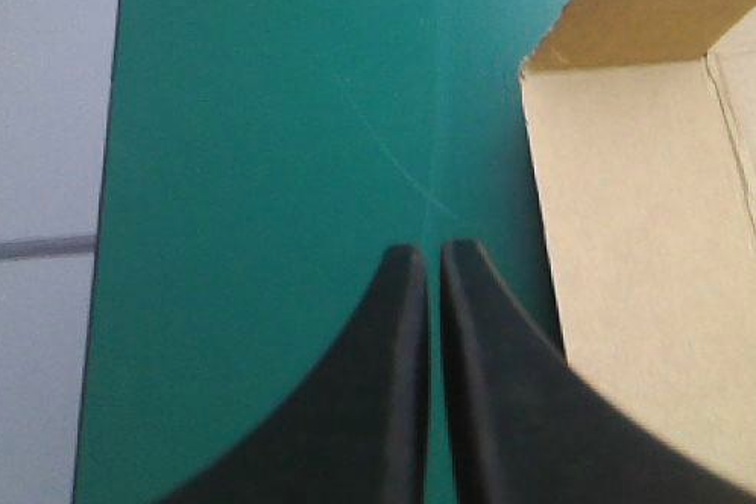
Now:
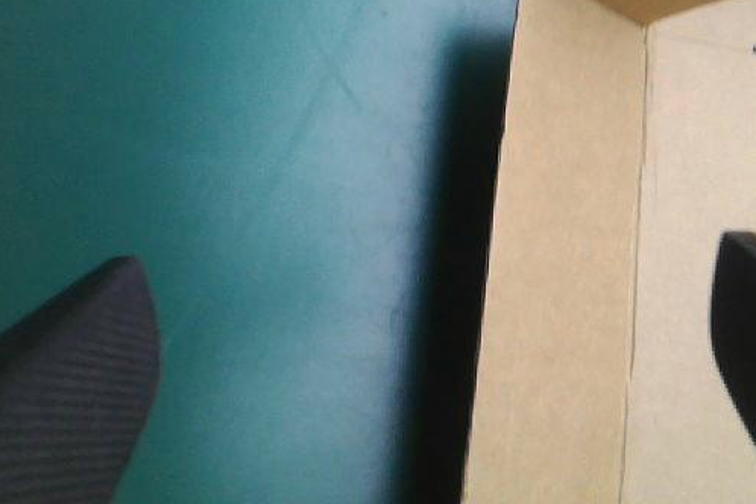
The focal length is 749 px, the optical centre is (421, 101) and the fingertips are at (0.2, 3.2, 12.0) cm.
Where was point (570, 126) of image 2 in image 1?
[632, 193]
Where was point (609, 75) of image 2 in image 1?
[670, 123]
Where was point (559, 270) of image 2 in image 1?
[664, 324]
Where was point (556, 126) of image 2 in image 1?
[613, 200]
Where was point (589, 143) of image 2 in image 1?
[665, 198]
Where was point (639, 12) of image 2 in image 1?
[679, 52]
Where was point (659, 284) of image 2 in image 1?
out of view
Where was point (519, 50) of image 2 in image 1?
[540, 152]
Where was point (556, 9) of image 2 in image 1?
[571, 96]
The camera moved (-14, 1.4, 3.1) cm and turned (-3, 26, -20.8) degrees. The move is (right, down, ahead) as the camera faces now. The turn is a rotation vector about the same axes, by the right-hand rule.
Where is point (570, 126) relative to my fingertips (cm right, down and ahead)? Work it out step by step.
In image 1: (632, 193)
Lens distortion: small
Without the rotation = (632, 193) rotated by (3, -26, 20.8) degrees = (254, 159)
Disparity in x = 254 - 570 = -316 px
Pixels from centre = 254 - 421 = -167 px
Depth = (focal length * move right - pixels from centre * move ahead) / disparity = (749 * (-14) - (-167) * 3.1) / (-316) = (-10486 - (-517.7)) / (-316) = -9968.3 / (-316) = 31.5 cm
Right of the camera = (x - centre x) * depth / focal length = (570 - 421) * 31.5 / 749 = 6.3 cm
Down from the camera = (y - centre y) * depth / focal length = (126 - 101) * 31.5 / 749 = 1.1 cm
From the fingertips = (right, down, depth) - fingertips = (6.3, 1.1, 31.5) - (0.2, 3.2, 12.0) = (6.1, -2.1, 19.5) cm
Between the fingers? no
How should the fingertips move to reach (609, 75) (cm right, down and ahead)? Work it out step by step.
In image 1: (670, 123)
Lens distortion: small
Without the rotation = (670, 123) rotated by (3, -26, 20.8) degrees = (312, 107)
Disparity in x = 312 - 609 = -297 px
Pixels from centre = 312 - 421 = -109 px
Depth = (focal length * move right - pixels from centre * move ahead) / disparity = (749 * (-14) - (-109) * 3.1) / (-297) = (-10486 - (-337.9)) / (-297) = -10148.1 / (-297) = 34.2 cm
Right of the camera = (x - centre x) * depth / focal length = (609 - 421) * 34.2 / 749 = 8.6 cm
Down from the camera = (y - centre y) * depth / focal length = (75 - 101) * 34.2 / 749 = -1.2 cm
From the fingertips = (right, down, depth) - fingertips = (8.6, -1.2, 34.2) - (0.2, 3.2, 12.0) = (8.4, -4.4, 22.2) cm
Between the fingers? no
